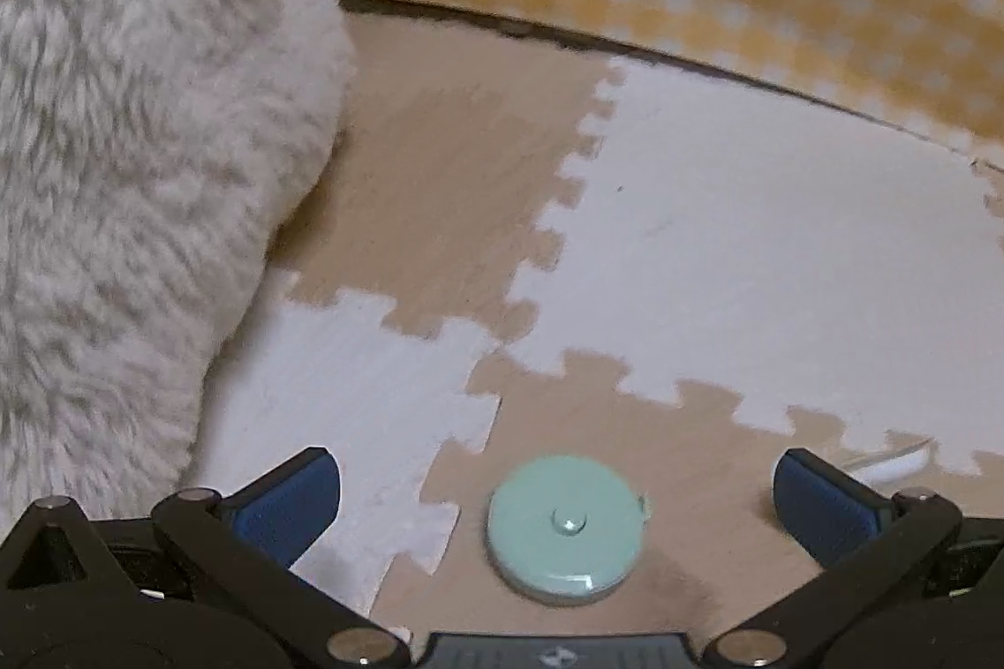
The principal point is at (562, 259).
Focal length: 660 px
### Report the vector from the camera to the mint-green round tape measure as three numbers in centimetres, with axes x right, y forward, z up.
(0.3, 19.3, -6.8)

